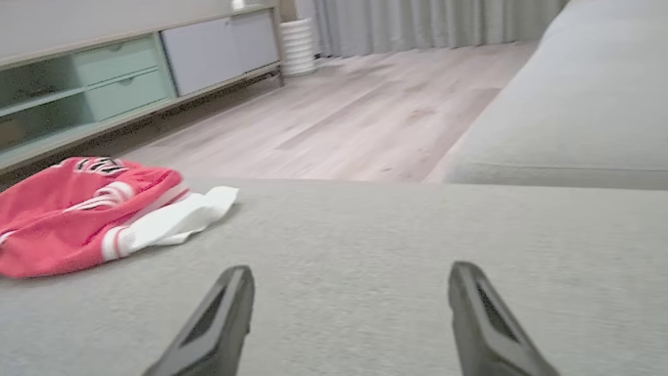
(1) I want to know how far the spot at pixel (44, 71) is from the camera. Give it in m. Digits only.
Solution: 2.16
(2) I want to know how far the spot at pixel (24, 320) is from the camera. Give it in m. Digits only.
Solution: 0.35
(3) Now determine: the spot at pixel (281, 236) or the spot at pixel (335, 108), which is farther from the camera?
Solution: spot at pixel (335, 108)
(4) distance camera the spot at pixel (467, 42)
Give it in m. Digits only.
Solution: 3.71
